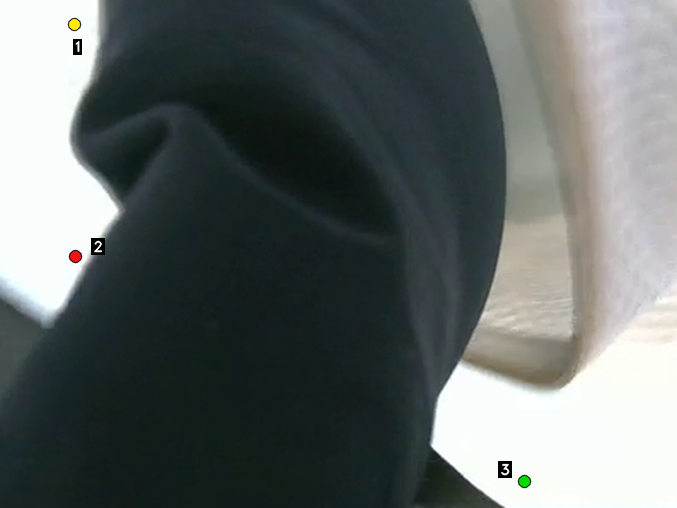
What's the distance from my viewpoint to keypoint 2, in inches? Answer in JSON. {"result_in": 14.0}
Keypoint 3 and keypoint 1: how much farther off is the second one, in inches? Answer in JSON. {"result_in": 2.4}
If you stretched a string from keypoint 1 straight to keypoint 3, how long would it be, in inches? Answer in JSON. {"result_in": 11.3}
